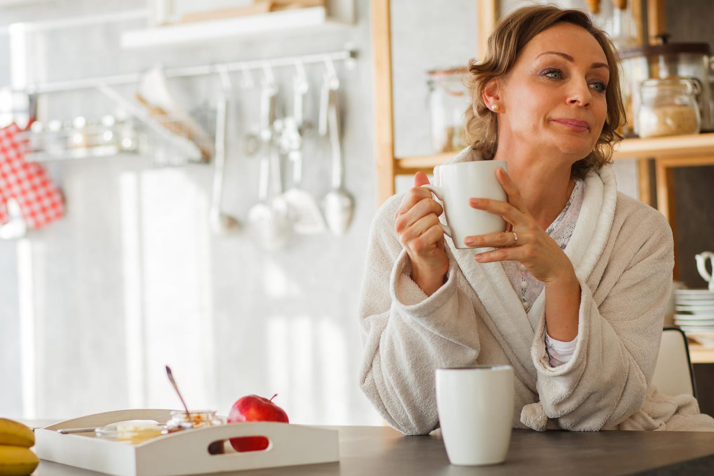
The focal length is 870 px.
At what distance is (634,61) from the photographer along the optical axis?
2.07m

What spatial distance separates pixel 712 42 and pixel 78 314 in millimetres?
2609

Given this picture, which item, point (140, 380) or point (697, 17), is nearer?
point (697, 17)

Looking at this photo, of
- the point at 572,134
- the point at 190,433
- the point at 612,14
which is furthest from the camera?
the point at 612,14

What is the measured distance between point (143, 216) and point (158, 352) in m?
0.55

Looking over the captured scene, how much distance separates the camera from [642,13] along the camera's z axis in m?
2.31

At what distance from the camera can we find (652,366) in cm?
127

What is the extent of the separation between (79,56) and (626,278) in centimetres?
289

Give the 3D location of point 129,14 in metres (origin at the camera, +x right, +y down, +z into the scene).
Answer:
(-0.92, -0.90, 3.51)

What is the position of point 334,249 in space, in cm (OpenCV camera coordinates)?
(-8, 4, 318)

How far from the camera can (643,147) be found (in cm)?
201

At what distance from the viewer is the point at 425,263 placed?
1.12 m

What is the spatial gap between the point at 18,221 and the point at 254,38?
4.19 ft

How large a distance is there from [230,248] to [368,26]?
992 millimetres

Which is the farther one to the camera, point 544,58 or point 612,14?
point 612,14

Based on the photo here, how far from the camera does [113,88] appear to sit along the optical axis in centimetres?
352

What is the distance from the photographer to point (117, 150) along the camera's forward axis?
3.27m

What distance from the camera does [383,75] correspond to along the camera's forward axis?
7.29 ft

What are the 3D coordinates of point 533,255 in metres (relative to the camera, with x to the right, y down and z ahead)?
(0.21, 0.02, 1.06)

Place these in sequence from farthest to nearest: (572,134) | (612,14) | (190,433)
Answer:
(612,14)
(572,134)
(190,433)

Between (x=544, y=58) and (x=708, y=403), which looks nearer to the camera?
(x=544, y=58)

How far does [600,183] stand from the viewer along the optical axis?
1.45 m

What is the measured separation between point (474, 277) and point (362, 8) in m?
1.99
